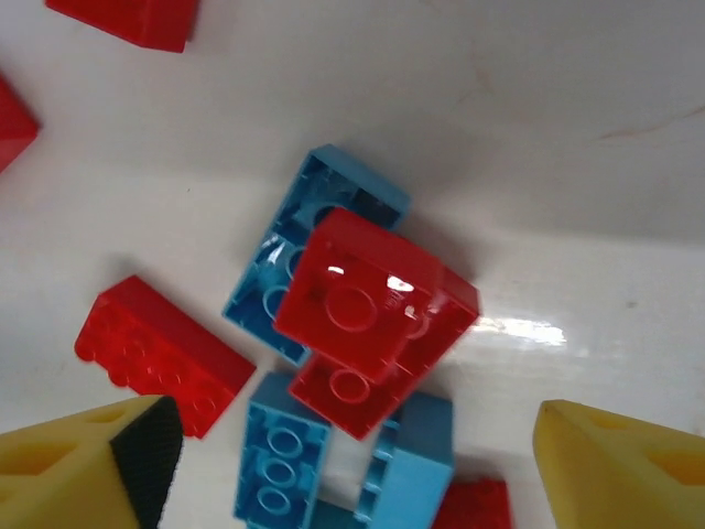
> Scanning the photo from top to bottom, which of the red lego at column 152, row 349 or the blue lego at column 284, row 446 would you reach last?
The blue lego.
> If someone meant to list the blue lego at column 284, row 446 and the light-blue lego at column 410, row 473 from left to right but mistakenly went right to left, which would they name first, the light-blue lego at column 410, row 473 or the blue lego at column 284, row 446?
The light-blue lego.
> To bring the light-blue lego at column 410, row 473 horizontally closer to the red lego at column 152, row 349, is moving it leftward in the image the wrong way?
No.
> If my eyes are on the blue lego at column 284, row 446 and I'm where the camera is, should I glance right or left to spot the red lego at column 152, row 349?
Left.
